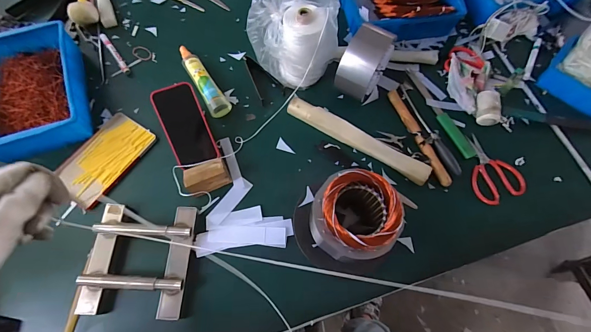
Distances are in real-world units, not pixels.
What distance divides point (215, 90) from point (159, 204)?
0.897 feet

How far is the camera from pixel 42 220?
27.2 cm

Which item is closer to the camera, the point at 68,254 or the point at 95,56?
the point at 68,254

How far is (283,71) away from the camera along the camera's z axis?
69.5 centimetres

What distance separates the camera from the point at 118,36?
0.782 metres

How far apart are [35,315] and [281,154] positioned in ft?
1.726

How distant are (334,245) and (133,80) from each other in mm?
612

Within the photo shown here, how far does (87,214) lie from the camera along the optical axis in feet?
1.991

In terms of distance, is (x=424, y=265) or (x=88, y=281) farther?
(x=424, y=265)

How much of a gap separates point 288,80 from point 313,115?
0.347 feet

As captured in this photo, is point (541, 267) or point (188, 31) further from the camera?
point (541, 267)

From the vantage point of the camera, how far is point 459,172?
639mm

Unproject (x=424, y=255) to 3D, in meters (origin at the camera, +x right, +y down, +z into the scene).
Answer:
(0.256, 0.178, 0.615)

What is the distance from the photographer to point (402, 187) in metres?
0.652

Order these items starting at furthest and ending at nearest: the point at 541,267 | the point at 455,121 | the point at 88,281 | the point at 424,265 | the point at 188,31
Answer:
the point at 541,267 → the point at 188,31 → the point at 455,121 → the point at 424,265 → the point at 88,281

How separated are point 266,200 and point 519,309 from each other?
1.430 feet

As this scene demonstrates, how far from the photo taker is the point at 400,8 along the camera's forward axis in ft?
2.368

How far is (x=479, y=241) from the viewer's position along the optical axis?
62.3 centimetres

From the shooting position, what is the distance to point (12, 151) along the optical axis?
592 millimetres

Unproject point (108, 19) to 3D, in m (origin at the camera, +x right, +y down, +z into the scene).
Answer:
(-0.479, -0.377, 0.793)

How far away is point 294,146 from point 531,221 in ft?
1.648

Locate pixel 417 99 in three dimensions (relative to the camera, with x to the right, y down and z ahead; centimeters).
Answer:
(28.2, -15.3, 71.6)

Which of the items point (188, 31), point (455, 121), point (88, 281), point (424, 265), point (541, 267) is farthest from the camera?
point (541, 267)
